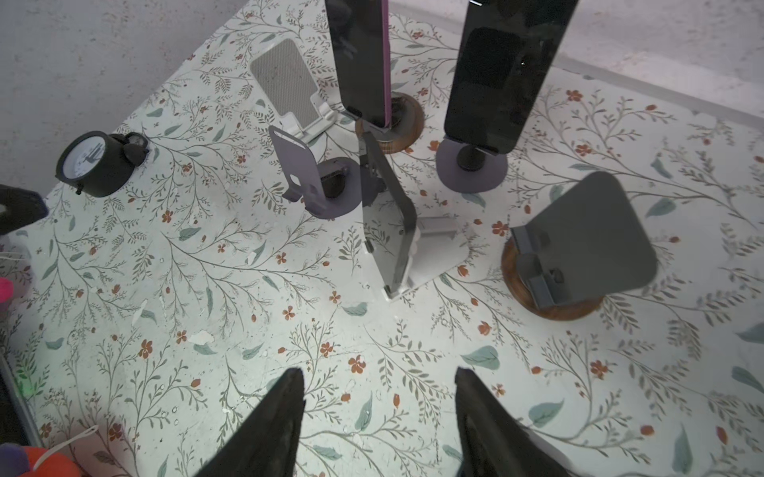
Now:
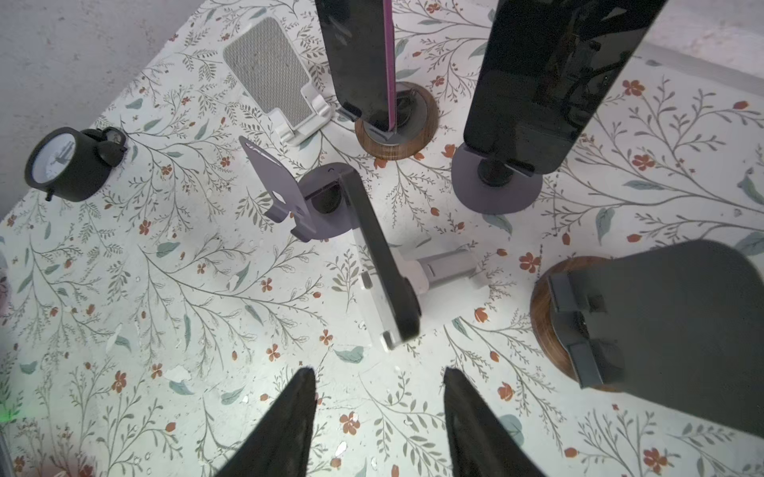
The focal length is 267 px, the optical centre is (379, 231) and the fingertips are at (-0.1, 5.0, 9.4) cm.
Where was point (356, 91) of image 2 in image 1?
[358, 96]
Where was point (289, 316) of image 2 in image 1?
[302, 282]
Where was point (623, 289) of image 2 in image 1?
[561, 224]
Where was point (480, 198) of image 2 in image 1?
[459, 181]
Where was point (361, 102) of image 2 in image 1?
[362, 105]
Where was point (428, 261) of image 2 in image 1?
[421, 220]
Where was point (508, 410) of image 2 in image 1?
[487, 342]
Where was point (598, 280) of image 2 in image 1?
[544, 222]
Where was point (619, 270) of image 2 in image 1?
[556, 210]
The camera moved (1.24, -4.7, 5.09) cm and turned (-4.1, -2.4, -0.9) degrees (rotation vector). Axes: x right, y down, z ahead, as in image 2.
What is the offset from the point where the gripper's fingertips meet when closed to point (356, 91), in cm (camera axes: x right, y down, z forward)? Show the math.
In image 1: (358, 96)
Lens distortion: small, but non-square pixels can throw off triangulation
Estimated depth ≈ 23.6 cm
Right of the camera ≈ -2.0 cm
Down from the camera ≈ -11.6 cm
From the fingertips = (right, down, depth) − fingertips = (-2.0, -11.6, 23.6) − (-0.1, 5.0, 9.4) = (-1.9, -16.6, 14.2) cm
Between the fingers? no
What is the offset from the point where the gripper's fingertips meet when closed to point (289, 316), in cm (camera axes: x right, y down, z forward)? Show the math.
In image 1: (302, 282)
Lens distortion: small
Corrected for the turn = (302, 282) rotated by (4.1, 2.4, 0.9) degrees = (314, 261)
Disparity in y = 261 − 316 = -55 px
Pixels from centre = 261 − 231 = 30 px
Depth = (focal length × move down − pixels from centre × move ahead) / disparity = (267 × (-4.7) − 30 × 5.09) / (-55) = (-1254.9 − 152.7) / (-55) = -1407.6 / (-55) = 25.6 cm
Right of the camera ≈ -8.6 cm
Down from the camera ≈ 7.6 cm
From the fingertips = (right, down, depth) − fingertips = (-8.6, 7.6, 25.6) − (-0.1, 5.0, 9.4) = (-8.5, 2.6, 16.2) cm
Between the fingers? no
